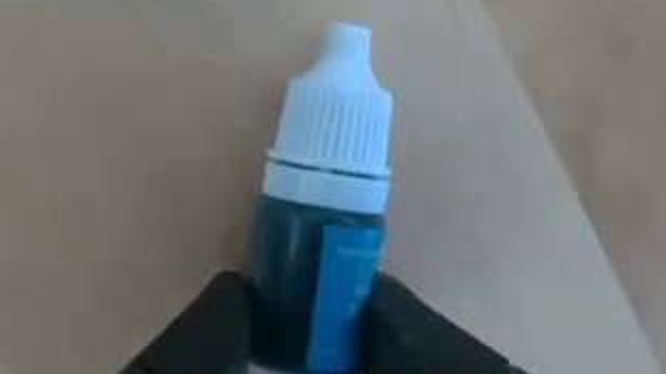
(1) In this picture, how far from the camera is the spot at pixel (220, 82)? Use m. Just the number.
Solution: 0.101
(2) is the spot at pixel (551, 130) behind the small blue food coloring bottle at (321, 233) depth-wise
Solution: yes
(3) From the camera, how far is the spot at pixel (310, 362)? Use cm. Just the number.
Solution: 9.3
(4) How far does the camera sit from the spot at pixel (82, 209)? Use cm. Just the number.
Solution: 9.9
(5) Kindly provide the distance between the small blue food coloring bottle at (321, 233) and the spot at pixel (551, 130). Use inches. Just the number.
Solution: 1.8
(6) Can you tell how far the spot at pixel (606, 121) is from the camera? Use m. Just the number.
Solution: 0.120
